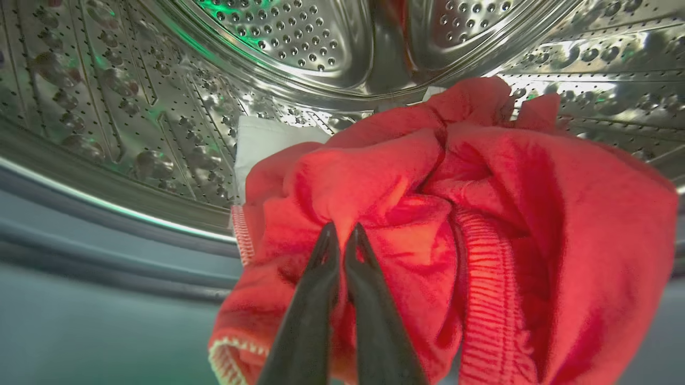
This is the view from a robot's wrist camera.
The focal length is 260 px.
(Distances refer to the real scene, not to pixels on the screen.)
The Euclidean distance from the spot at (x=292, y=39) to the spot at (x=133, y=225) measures 31.0 cm.
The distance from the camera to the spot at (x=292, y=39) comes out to 33.1 cm.
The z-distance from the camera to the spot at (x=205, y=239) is 14.1 cm.
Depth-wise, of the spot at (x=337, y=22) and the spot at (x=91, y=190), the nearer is the spot at (x=91, y=190).
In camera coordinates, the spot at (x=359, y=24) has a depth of 30.5 cm.
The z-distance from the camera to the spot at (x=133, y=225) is 12.4 cm.
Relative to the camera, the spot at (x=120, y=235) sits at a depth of 12.0 cm.
